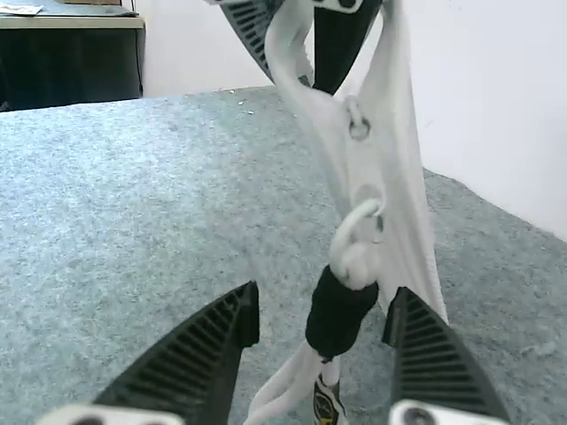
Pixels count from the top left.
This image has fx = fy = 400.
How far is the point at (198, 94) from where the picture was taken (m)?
0.593 metres
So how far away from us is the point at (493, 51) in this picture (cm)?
39.1 centimetres
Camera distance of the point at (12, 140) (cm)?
41.7 centimetres
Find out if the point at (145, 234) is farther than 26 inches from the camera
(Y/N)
N
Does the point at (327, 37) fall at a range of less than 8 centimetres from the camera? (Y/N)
N
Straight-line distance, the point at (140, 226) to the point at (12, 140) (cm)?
20.8 centimetres
